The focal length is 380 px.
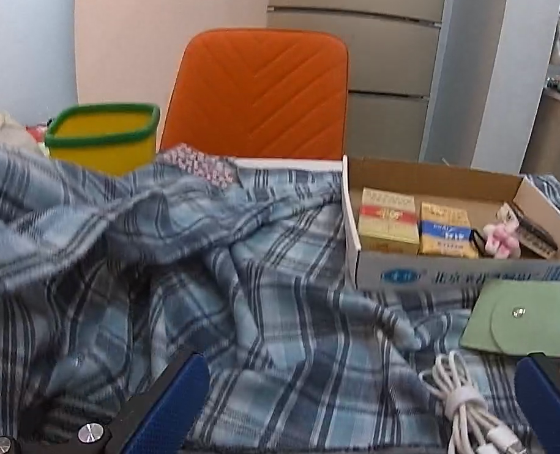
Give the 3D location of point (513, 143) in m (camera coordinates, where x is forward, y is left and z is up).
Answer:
(1.191, -0.857, 0.329)

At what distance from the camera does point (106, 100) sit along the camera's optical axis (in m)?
1.551

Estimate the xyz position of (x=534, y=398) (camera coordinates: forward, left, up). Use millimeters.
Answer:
(78, -68, -48)

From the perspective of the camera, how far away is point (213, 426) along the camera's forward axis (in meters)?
0.181

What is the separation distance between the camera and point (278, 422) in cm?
19.1

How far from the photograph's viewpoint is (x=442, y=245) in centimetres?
31.1

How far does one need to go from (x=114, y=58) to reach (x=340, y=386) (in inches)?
66.87

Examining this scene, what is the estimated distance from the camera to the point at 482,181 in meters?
0.412

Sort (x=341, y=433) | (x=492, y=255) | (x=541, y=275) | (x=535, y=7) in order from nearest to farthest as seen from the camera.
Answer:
(x=341, y=433)
(x=541, y=275)
(x=492, y=255)
(x=535, y=7)

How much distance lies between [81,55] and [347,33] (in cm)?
123.3

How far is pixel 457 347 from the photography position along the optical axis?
0.236 meters

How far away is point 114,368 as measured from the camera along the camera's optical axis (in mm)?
186

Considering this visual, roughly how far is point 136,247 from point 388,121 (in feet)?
3.368

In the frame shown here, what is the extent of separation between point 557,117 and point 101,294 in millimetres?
1550

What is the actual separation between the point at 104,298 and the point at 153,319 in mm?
41

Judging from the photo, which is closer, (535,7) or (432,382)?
(432,382)

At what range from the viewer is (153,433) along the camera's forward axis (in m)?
0.077

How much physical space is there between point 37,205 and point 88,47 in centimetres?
167.4

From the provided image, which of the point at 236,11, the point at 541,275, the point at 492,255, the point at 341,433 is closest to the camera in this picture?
the point at 341,433

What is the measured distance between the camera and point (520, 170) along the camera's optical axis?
53.77 inches

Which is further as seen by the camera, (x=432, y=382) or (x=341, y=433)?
(x=432, y=382)

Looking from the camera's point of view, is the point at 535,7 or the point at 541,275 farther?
the point at 535,7

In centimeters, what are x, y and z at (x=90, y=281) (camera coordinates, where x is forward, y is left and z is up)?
(23.2, 13.2, -3.4)
